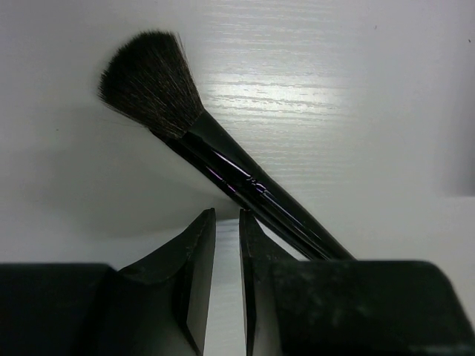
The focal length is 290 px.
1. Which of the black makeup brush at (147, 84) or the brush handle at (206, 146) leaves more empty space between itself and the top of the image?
the brush handle
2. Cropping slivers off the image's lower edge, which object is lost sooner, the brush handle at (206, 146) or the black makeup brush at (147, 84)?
the brush handle
